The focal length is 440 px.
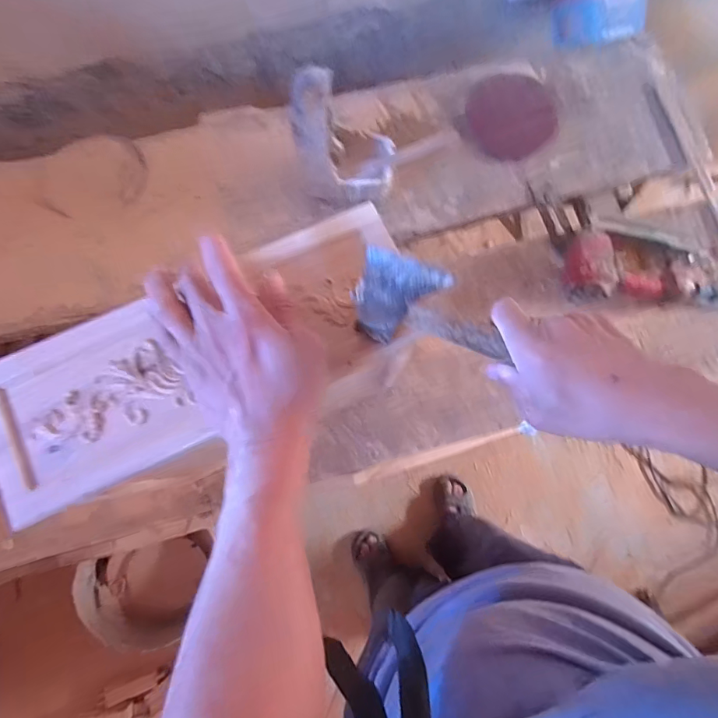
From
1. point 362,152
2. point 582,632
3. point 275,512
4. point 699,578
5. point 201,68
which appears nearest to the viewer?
point 275,512

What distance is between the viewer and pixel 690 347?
730 millimetres

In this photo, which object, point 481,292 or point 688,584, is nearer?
point 481,292

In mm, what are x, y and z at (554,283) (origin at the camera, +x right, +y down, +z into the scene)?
(337, -131, 748)

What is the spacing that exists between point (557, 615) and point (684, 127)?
878mm

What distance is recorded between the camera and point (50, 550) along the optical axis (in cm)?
68.1

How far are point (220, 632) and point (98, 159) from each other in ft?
2.666

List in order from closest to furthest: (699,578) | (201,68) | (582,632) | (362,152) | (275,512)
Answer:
1. (275,512)
2. (582,632)
3. (362,152)
4. (201,68)
5. (699,578)

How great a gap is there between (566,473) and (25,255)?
1448 millimetres

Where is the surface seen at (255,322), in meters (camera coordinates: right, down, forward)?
(-0.071, -0.026, 0.306)

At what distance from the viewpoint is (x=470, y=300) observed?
0.749 metres

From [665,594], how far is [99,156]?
1797mm

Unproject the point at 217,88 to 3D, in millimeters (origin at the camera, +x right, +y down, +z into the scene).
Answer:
(-285, -548, 893)

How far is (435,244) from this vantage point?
4.907ft

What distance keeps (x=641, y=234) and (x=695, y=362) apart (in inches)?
9.31

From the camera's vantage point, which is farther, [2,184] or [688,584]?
[688,584]

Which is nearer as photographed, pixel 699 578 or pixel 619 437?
pixel 619 437

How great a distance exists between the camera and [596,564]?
1314 mm

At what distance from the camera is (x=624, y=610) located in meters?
0.385

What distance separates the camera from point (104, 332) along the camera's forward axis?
370mm

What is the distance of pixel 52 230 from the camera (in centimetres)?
75.1

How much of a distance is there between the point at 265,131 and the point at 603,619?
0.851 metres

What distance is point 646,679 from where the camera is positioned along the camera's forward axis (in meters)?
0.230
